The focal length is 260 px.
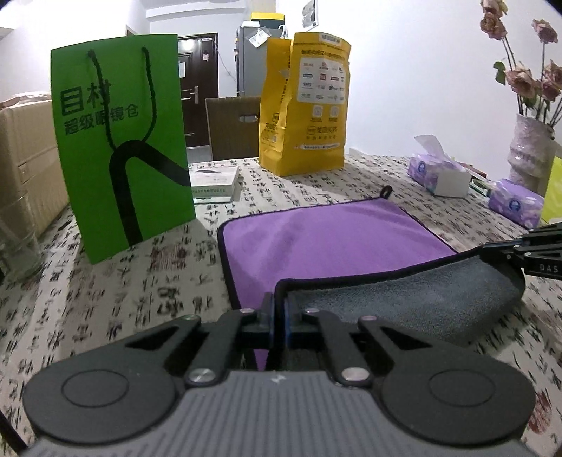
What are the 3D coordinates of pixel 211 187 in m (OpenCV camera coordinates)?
(-0.117, -0.080, 0.434)

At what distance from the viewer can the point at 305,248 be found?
0.302 m

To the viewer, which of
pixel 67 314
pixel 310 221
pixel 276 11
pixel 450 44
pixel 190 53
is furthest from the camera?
pixel 190 53

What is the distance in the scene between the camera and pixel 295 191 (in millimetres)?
469

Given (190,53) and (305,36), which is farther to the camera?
(190,53)

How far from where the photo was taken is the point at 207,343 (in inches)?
2.87

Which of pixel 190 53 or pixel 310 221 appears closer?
pixel 310 221

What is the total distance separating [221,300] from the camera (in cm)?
23.3

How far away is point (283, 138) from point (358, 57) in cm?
129.1

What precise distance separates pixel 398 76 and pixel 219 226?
3.992 ft

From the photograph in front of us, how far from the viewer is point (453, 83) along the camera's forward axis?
0.721m

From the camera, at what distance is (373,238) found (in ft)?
1.053

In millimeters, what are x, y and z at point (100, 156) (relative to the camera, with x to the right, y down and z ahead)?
(-206, -90, 239)

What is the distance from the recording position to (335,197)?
1.485 ft

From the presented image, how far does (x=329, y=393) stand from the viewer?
5.1 centimetres

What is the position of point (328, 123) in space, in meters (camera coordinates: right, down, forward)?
(0.102, -0.232, 0.506)

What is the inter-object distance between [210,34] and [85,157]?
15.455 feet

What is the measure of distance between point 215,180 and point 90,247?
0.248 meters

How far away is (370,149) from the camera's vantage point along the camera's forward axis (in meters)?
1.411

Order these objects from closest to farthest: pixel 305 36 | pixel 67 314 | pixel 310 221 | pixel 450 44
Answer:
pixel 67 314 → pixel 310 221 → pixel 305 36 → pixel 450 44

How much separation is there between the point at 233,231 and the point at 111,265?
162 millimetres

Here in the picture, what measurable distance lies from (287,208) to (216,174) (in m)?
0.170

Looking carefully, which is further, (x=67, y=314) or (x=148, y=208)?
(x=148, y=208)
